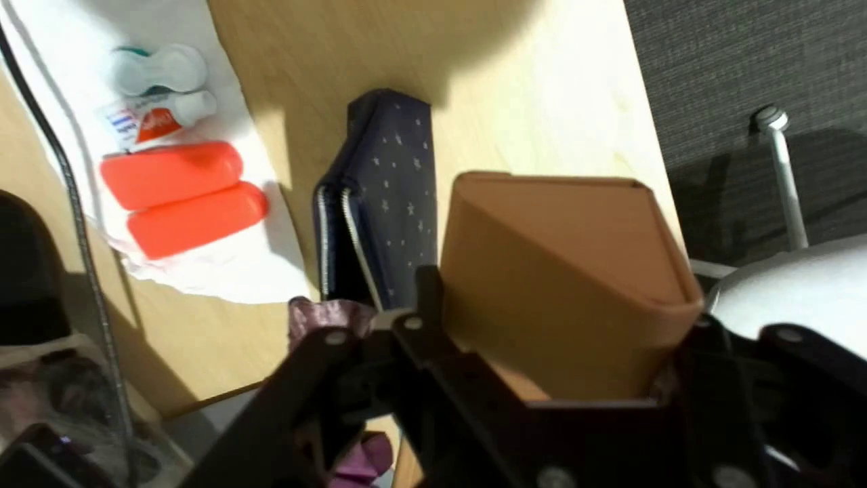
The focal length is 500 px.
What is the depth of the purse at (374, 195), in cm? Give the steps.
Real size ~ 13.4 cm
Edge pixels: (374, 90), (374, 304)
Size in the image = 304 - 90 = 214 px
Depth = focal length * real size / size in the image = 500 * 13.4 / 214 = 31.3 cm
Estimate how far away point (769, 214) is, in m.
1.18
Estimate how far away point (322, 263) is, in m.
0.27
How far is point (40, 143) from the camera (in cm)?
39.5
